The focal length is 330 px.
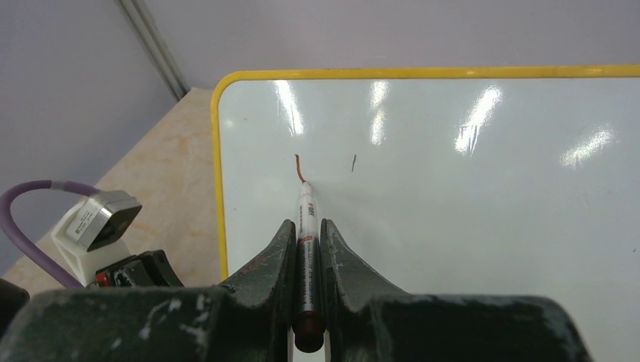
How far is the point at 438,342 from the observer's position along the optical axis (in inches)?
1.25

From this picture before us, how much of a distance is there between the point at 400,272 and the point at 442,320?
0.20 m

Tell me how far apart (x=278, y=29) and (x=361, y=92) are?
397 millimetres

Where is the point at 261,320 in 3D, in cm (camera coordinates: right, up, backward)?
(-0.9, -2.0, -4.8)

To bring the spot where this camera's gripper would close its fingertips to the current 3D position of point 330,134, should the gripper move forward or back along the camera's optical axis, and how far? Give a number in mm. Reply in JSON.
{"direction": "forward", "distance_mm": 60}

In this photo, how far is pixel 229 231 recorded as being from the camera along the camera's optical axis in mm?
243

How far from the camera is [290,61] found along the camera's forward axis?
57.2 cm

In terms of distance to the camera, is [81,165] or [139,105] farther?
[139,105]

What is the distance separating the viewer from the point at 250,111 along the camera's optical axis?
8.56 inches

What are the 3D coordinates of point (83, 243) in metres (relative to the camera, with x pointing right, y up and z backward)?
(-0.179, -0.045, -0.243)

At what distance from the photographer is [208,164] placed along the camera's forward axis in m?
0.54

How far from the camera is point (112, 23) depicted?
1.896 ft

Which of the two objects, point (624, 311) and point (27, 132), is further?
point (27, 132)

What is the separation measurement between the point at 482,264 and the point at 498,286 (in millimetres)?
18

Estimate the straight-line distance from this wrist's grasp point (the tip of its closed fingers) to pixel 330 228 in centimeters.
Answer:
1.9

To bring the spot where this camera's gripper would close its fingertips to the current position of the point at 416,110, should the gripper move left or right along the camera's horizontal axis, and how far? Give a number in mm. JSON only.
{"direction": "right", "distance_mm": 61}

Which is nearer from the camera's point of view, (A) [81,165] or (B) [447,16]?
(B) [447,16]

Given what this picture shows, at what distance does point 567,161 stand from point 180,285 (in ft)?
1.01

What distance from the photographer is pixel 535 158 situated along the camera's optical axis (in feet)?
0.60

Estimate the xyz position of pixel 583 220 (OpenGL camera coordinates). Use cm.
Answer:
(14.9, -2.1, -18.3)

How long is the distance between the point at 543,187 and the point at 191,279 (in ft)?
1.25

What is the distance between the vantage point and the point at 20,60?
0.47 m

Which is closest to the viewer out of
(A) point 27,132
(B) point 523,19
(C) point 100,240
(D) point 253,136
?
(D) point 253,136

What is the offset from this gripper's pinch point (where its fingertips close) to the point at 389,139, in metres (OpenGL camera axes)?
(0.046, 0.047, -0.052)

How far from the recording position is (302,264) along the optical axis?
0.360 ft

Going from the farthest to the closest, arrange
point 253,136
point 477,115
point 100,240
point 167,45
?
point 167,45 > point 100,240 > point 253,136 > point 477,115
